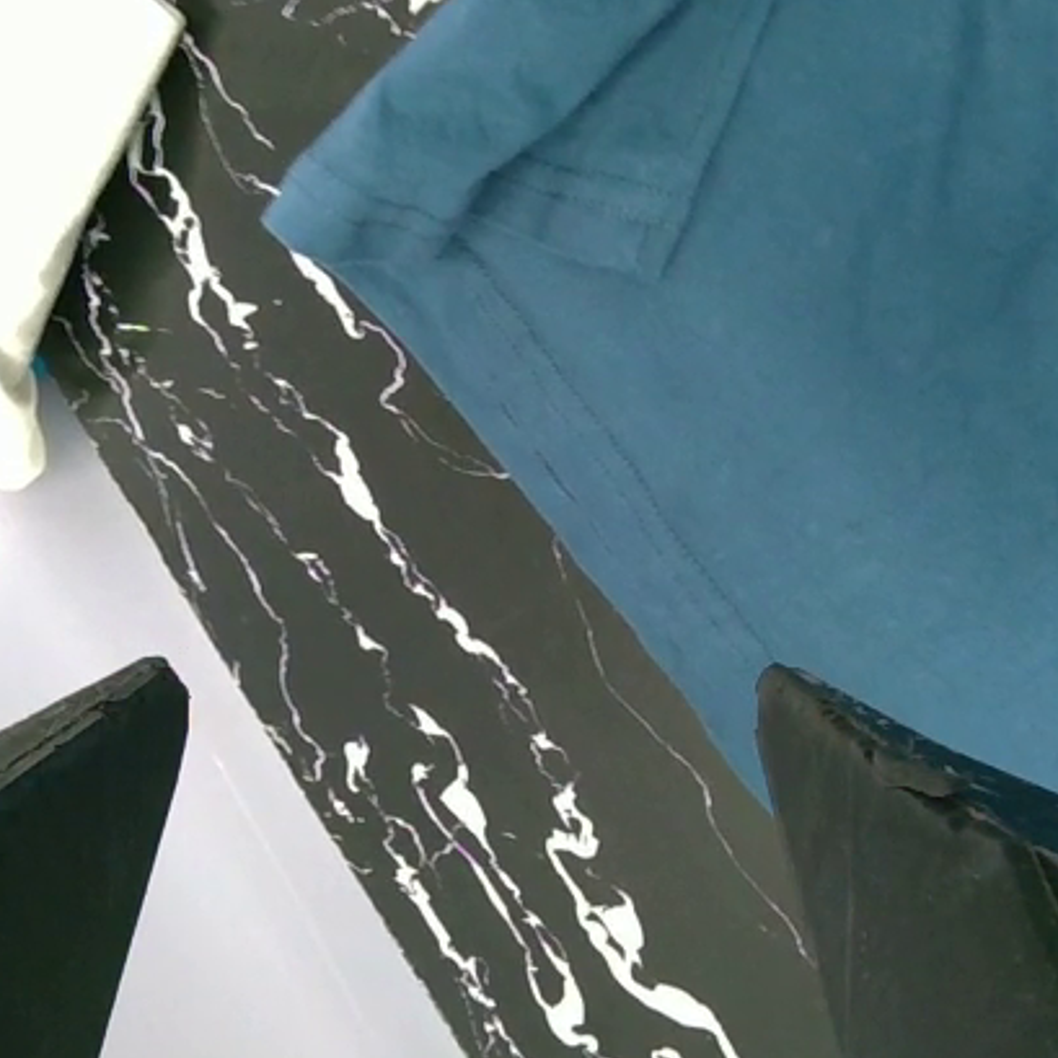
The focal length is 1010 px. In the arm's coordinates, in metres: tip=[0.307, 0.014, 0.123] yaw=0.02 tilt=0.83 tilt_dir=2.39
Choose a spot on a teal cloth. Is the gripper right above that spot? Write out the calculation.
Teal cloth: at (854, 265)
Where the gripper would land: (772, 517)
Error right in the picture ≈ 0.012 m
Error up in the picture ≈ 0.058 m
Picture right, in the arm's axes = (cos(yaw), sin(yaw)) = (cos(0.02), sin(0.02)) = (1.000, 0.020)
Picture up, in the arm's axes = (-sin(yaw), cos(yaw)) = (-0.020, 1.000)
Move = error right * picture right + error up * picture up = 0.012 * (1.000, 0.020) + 0.058 * (-0.020, 1.000) = (0.011, 0.058) m
Goal = tip + move = (0.307, 0.014) + (0.011, 0.058) = (0.318, 0.072) m
Length of the move = sqrt(0.011^2 + 0.058^2) = 0.059 m
Lined up (within 0.02 m)? 0.059 >= 0.02, so no
